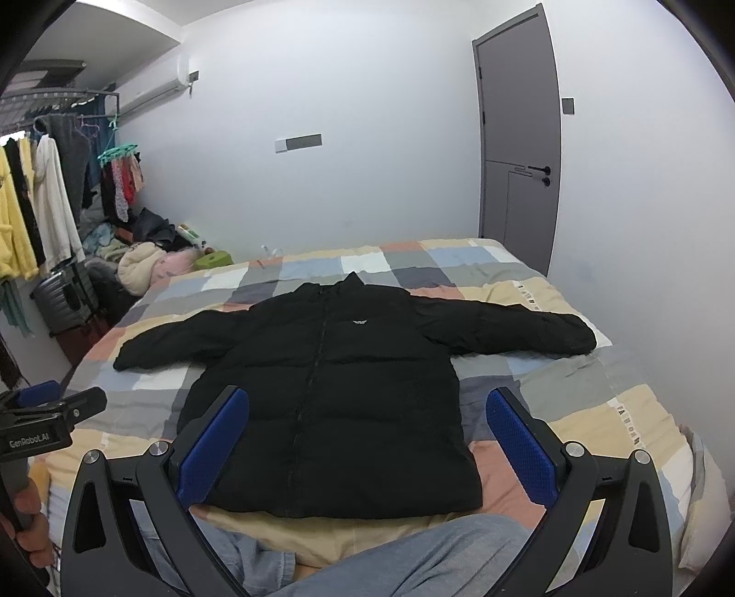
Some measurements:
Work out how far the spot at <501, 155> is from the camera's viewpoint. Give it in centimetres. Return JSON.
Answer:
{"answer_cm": 167.8}
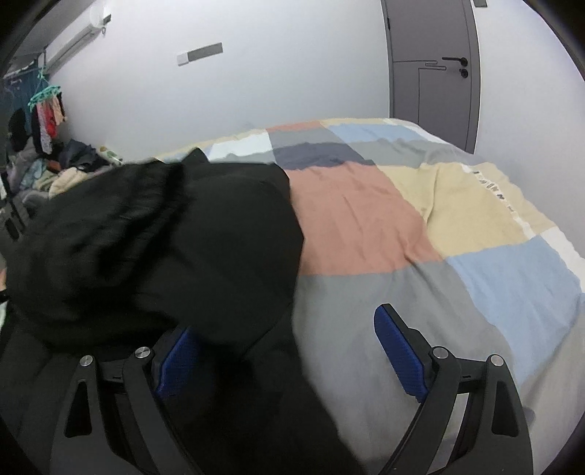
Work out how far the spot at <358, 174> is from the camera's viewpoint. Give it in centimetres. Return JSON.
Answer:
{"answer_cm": 36.5}
